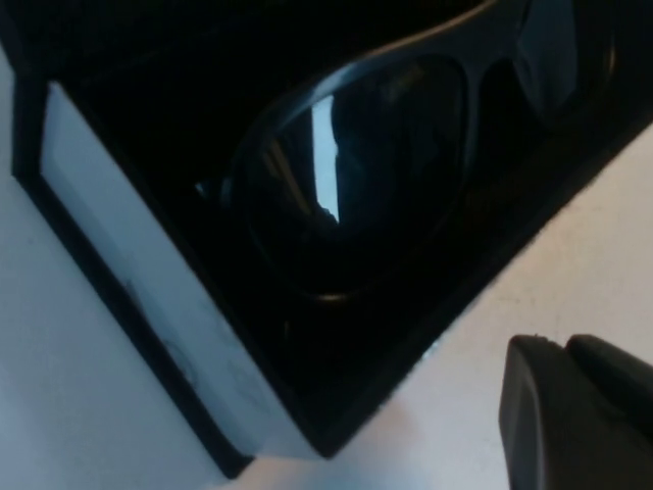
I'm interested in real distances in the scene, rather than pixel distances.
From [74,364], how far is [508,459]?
0.267 ft

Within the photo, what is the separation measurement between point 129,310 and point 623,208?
151 mm

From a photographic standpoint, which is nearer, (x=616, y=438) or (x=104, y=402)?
(x=616, y=438)

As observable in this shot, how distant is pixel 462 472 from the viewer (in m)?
0.144

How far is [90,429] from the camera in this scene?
0.115m

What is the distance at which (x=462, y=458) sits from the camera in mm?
145

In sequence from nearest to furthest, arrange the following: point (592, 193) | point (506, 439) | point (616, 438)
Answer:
point (616, 438) → point (506, 439) → point (592, 193)

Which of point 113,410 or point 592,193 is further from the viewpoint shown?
point 592,193

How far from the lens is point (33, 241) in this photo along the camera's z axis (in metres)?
0.119

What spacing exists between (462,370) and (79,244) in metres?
0.093

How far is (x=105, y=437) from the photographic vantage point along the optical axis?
0.116m

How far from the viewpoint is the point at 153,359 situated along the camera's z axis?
0.122 m

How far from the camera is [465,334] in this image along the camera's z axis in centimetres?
15.5

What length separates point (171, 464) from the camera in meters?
0.119

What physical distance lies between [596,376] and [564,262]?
8.7 cm

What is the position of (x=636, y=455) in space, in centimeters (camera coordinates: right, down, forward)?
(3.7, 2.4, 7.4)

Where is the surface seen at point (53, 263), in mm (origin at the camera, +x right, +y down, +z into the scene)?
(-52, 2, 120)

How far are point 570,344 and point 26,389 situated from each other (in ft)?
0.321

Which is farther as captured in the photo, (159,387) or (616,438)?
(159,387)

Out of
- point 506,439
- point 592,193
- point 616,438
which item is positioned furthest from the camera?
point 592,193

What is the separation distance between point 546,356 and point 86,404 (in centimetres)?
8.3

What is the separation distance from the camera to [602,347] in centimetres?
10.5

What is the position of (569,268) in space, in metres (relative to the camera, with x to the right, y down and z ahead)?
(0.070, 0.004, 0.176)
